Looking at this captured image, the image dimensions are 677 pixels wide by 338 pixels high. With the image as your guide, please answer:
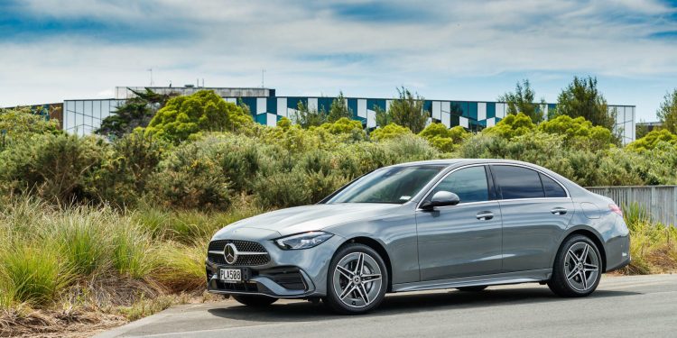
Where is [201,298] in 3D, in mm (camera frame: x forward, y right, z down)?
(11812, -1665, 1582)

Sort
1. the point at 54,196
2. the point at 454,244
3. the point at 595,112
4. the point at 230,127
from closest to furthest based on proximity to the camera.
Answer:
the point at 454,244, the point at 54,196, the point at 230,127, the point at 595,112

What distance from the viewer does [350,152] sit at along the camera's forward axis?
24.7 meters

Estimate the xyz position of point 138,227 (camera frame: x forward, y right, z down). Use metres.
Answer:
(13.18, -2.72, 0.80)

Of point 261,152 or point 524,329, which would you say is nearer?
point 524,329

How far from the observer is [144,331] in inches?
360

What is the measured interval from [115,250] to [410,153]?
14646mm

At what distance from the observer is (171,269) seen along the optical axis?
1239cm

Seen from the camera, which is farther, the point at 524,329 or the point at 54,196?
the point at 54,196

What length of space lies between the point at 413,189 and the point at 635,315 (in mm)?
2620

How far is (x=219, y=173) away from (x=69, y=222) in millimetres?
7412

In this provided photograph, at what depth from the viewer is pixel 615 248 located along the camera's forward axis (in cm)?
1174

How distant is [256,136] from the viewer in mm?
34656

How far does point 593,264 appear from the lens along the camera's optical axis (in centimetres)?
1154

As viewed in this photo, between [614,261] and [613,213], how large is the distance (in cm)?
61

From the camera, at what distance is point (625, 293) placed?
12008 millimetres

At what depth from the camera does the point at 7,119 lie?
3134 centimetres

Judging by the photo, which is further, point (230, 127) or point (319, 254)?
point (230, 127)

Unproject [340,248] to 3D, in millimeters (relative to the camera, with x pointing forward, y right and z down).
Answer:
(9609, 22, 787)

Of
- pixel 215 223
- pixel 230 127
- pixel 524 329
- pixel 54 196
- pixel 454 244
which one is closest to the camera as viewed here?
pixel 524 329

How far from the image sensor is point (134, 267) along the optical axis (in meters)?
12.0

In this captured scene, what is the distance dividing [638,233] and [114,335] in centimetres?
1152

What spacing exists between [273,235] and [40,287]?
9.35ft
